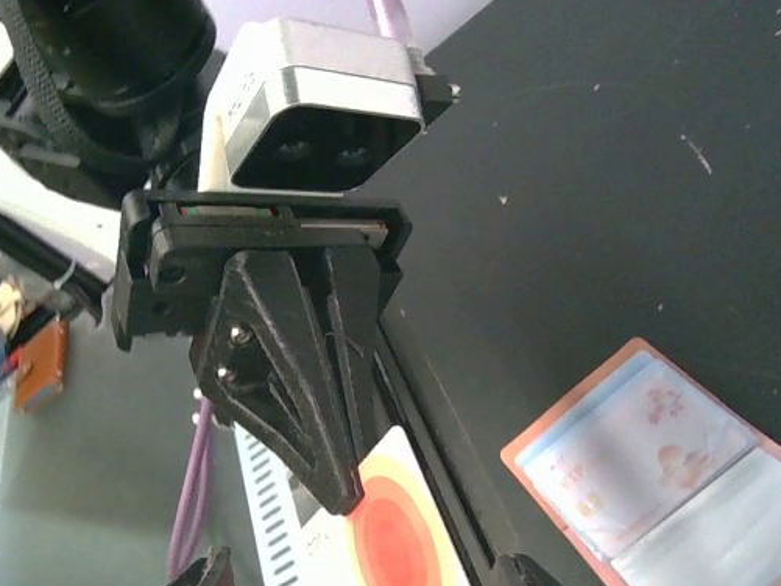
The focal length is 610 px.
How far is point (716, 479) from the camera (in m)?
0.29
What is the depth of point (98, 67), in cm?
20.5
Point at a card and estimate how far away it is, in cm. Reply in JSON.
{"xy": [650, 441], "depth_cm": 30.9}
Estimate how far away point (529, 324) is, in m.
0.40
